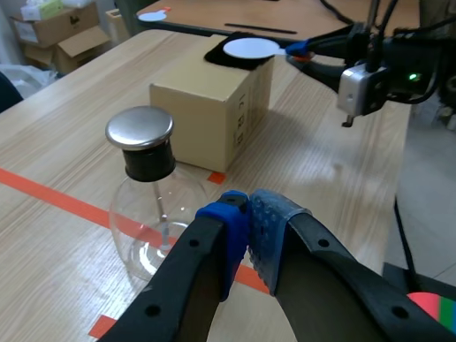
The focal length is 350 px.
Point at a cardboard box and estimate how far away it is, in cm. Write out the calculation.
Pixel: (46, 33)
Edges: (16, 34), (98, 20)
Span in pixels = sqrt((98 - 16)^2 + (34 - 20)^2) = 83 px
True span: about 48.8 cm
Depth = focal length * true span / span in pixels = 350 * 48.8 / 83 = 205.8 cm
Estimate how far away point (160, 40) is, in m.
0.77
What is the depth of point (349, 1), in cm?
94.3
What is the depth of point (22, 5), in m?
2.06
